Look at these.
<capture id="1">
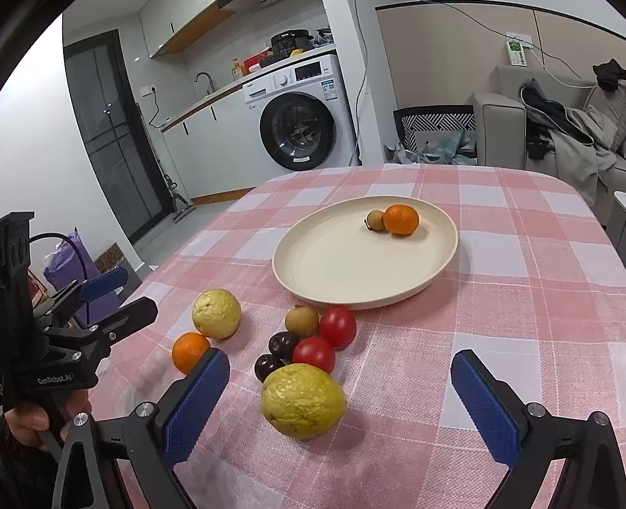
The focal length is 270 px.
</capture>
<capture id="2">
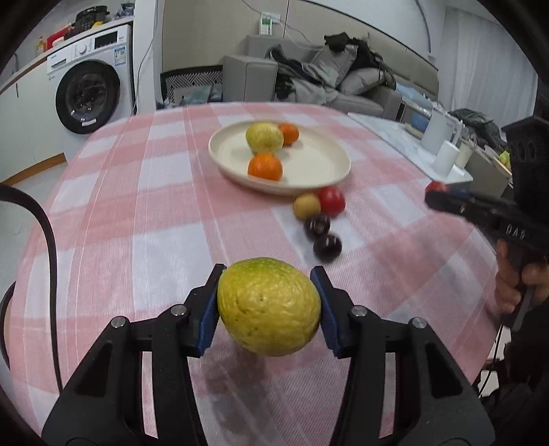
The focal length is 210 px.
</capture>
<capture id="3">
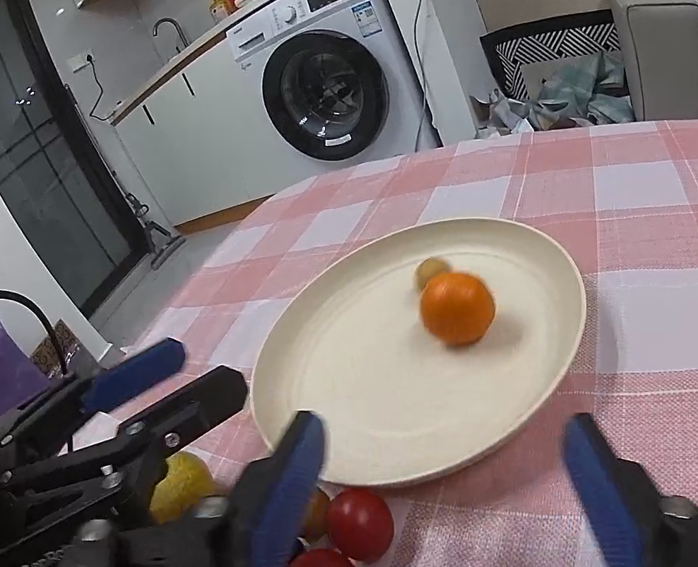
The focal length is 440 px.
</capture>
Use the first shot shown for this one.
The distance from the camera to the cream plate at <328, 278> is 27.3 centimeters.
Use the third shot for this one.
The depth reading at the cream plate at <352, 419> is 22.5 centimeters.
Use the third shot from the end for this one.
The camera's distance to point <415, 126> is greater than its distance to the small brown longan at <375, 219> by 126.8 centimeters.
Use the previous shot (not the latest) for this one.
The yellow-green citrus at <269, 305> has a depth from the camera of 7.8 centimeters.
